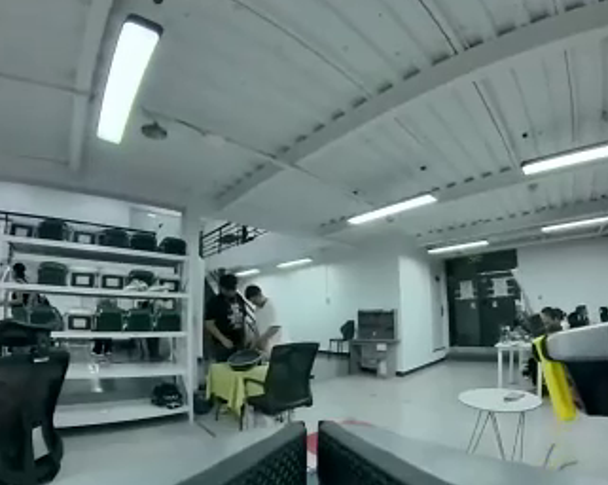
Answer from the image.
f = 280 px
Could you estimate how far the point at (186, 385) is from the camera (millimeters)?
2858 millimeters
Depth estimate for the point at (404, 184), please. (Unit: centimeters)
377.3 centimeters
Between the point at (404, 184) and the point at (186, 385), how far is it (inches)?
146.4 inches
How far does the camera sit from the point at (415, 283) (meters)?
5.425 meters
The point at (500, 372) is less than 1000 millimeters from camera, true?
no
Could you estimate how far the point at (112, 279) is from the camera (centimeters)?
264.6 centimeters
